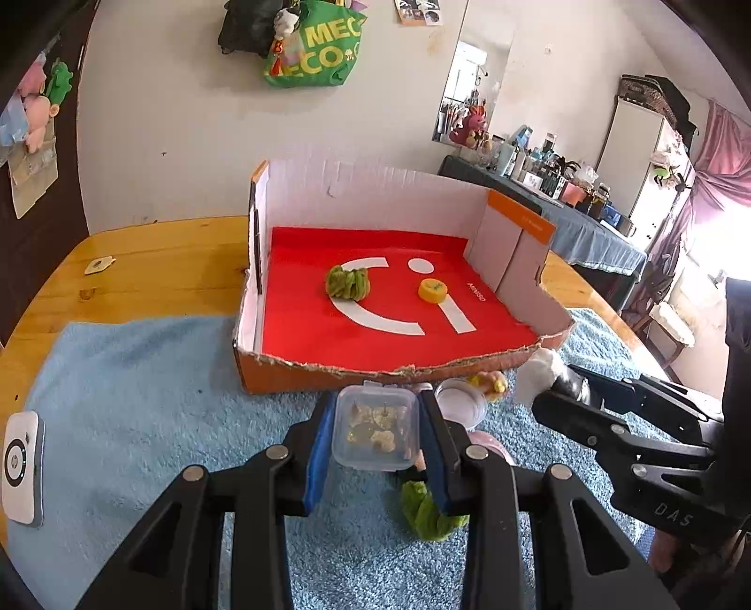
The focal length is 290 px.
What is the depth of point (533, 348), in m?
0.184
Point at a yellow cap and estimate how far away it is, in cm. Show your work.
Pixel: (433, 290)
Endpoints: (418, 287), (448, 295)
Size in pixels = sqrt((448 - 418)**2 + (295 - 287)**2) = 31 px
True size ~ 3.1 cm
Distance = focal length * true size / size in pixels = 290 * 3.1 / 31 = 29.0 cm
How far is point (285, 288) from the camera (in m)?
0.264
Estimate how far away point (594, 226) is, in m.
0.910
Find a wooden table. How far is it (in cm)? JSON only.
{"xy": [155, 263], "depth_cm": 27.3}
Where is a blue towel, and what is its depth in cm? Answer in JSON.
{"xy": [141, 399], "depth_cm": 14.9}
